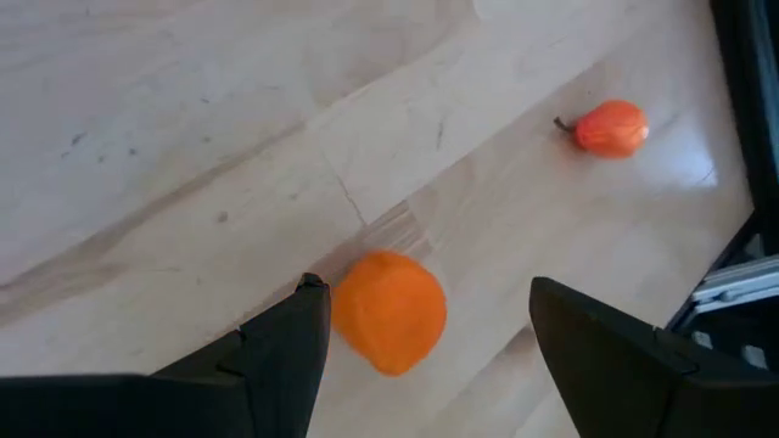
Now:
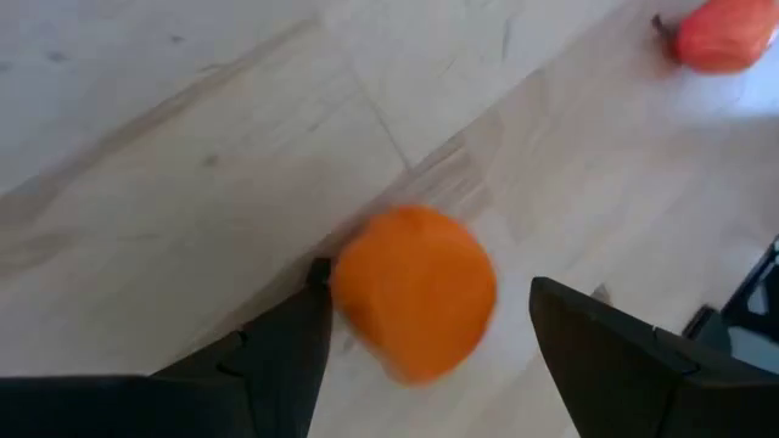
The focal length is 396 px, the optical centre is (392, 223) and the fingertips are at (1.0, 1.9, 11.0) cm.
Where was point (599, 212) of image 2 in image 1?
[524, 261]
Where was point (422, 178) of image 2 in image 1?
[376, 233]
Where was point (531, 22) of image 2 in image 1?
[459, 123]
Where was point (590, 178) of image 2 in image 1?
[515, 235]
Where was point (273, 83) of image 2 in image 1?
[268, 167]
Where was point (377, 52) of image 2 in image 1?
[344, 145]
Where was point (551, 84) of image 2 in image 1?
[477, 166]
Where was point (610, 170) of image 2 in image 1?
[531, 230]
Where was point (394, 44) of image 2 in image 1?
[357, 140]
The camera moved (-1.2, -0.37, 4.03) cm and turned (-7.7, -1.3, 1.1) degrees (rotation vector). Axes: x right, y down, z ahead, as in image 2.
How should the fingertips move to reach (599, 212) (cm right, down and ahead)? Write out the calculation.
In image 1: (524, 261)
Lens distortion: small
With the camera's turn undone = (524, 261) rotated by (7.7, 1.3, -1.1) degrees = (534, 205)
Shift in x = 534 - 599 = -65 px
Pixels from centre = 534 - 392 = 142 px
Depth = (focal length * move right - pixels from centre * move ahead) / shift = (396 * (-1.2) - 142 * 4.03) / (-65) = (-475.2 - 572.26) / (-65) = -1047.46 / (-65) = 16.1 cm
Right of the camera = (x - centre x) * depth / focal length = (599 - 392) * 16.1 / 396 = 8.4 cm
Down from the camera = (y - centre y) * depth / focal length = (212 - 223) * 16.1 / 396 = -0.4 cm
Offset = (right, down, depth) - fingertips = (8.4, -0.4, 16.1) - (1.0, 1.9, 11.0) = (7.4, -2.3, 5.1) cm
Between the fingers? no
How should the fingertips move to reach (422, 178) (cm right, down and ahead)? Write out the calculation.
In image 1: (376, 233)
Lens distortion: small
With the camera's turn undone = (376, 233) rotated by (7.7, 1.3, -1.1) degrees = (385, 180)
Shift in x = 385 - 422 = -37 px
Pixels from centre = 385 - 392 = -7 px
Depth = (focal length * move right - pixels from centre * move ahead) / shift = (396 * (-1.2) - (-7) * 4.03) / (-37) = (-475.2 - (-28.21)) / (-37) = -446.99 / (-37) = 12.1 cm
Right of the camera = (x - centre x) * depth / focal length = (422 - 392) * 12.1 / 396 = 0.9 cm
Down from the camera = (y - centre y) * depth / focal length = (178 - 223) * 12.1 / 396 = -1.4 cm
Offset = (right, down, depth) - fingertips = (0.9, -1.4, 12.1) - (1.0, 1.9, 11.0) = (-0.1, -3.3, 1.1) cm
Between the fingers? no
